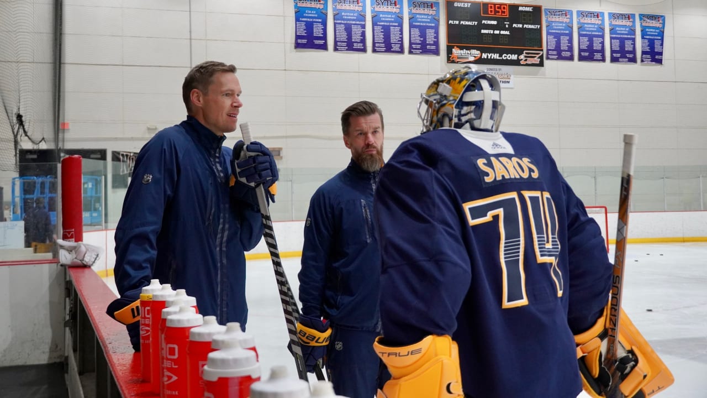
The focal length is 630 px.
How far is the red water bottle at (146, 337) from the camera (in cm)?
118.7
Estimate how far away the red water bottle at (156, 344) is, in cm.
110.4
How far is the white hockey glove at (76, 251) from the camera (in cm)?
402.3
